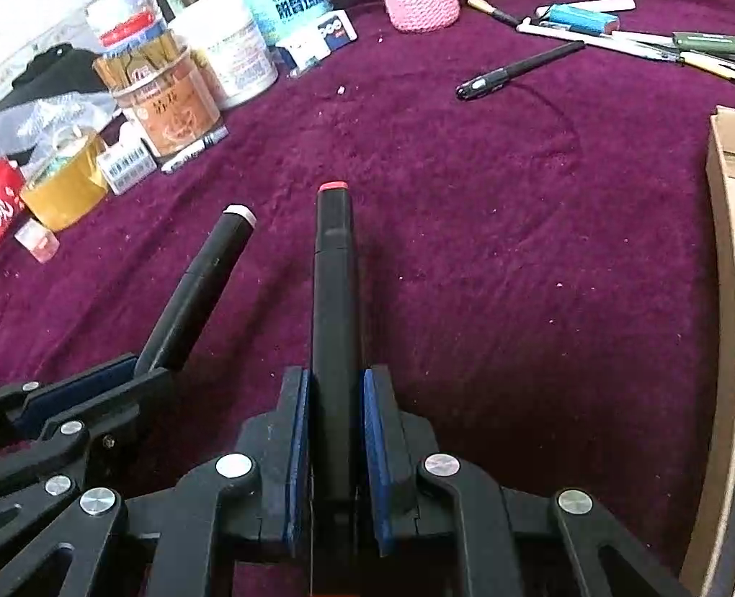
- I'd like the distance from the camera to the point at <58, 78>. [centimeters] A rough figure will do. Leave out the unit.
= 101
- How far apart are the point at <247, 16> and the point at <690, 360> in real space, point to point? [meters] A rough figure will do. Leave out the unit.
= 0.44
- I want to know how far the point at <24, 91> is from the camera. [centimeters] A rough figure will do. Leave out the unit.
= 94
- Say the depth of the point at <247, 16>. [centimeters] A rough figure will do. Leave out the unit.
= 36
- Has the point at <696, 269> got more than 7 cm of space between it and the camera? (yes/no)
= yes
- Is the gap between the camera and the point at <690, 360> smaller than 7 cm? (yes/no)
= no
